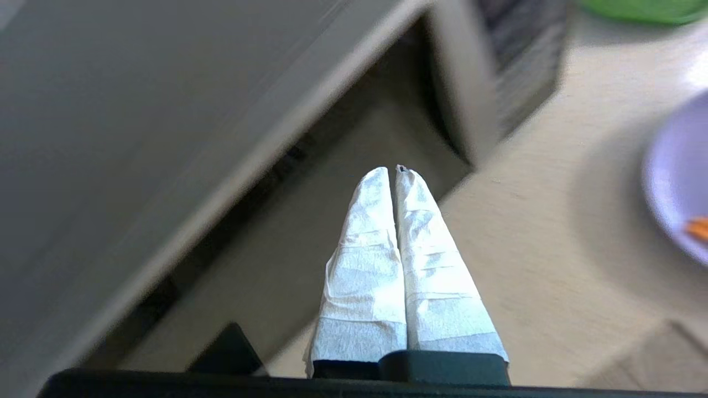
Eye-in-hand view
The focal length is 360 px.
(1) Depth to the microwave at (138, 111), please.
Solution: 20.0cm.
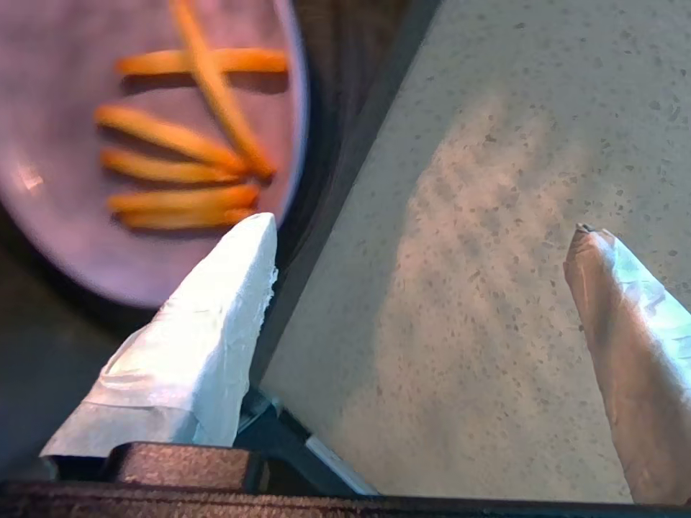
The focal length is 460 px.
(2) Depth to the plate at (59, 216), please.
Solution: 26.7cm.
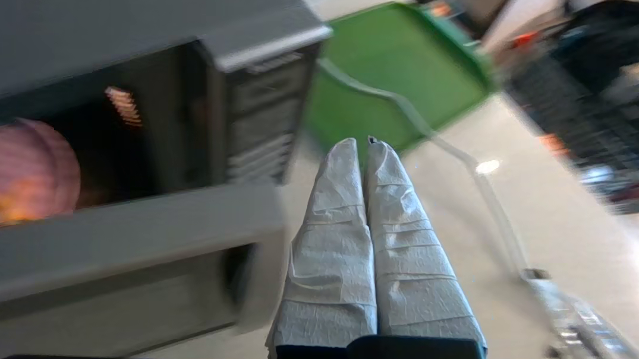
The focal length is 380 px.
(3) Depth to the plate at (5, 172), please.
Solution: 39.1cm.
